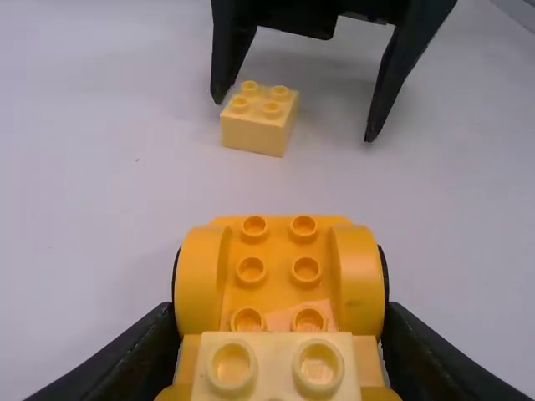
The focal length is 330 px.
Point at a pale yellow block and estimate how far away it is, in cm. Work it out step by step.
Location: (290, 367)
Edges: (196, 366), (356, 366)
Size in pixels = 356 - 196 = 160 px
Real size ~ 3.2 cm
Depth = focal length * real size / size in pixels = 330 * 3.2 / 160 = 6.6 cm
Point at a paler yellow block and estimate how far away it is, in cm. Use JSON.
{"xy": [259, 114], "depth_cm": 16.0}
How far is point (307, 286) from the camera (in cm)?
9.1
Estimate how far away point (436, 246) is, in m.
0.136
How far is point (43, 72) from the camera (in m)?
0.211
